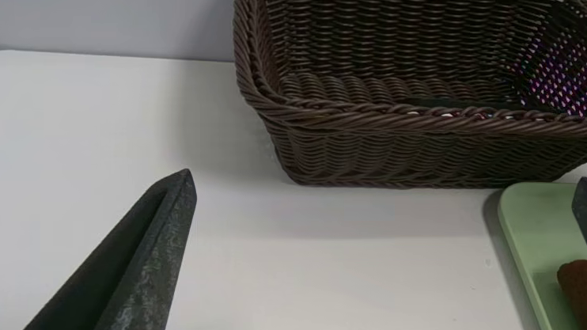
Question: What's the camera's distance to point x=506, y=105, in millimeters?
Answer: 464 millimeters

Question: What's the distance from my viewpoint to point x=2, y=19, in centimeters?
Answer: 46.7 centimeters

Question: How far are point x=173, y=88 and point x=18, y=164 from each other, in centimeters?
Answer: 13.9 centimeters

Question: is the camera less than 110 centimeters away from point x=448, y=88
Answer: Yep

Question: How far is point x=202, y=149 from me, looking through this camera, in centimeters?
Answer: 41.3 centimeters

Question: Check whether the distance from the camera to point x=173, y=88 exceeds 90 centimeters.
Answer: Nope

